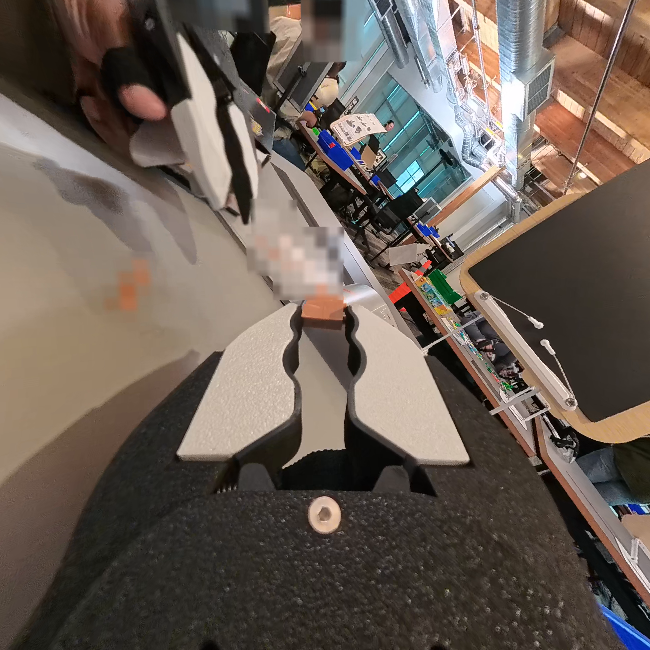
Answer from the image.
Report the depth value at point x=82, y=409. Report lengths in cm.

13.8 cm.

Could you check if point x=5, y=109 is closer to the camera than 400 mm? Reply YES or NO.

YES

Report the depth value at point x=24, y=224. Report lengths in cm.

I'd say 16.9 cm.

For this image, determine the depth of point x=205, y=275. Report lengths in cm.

Point x=205, y=275 sits about 25.6 cm away.

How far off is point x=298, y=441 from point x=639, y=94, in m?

It comes to 5.272 m.

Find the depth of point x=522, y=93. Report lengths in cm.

Close to 327.0 cm.

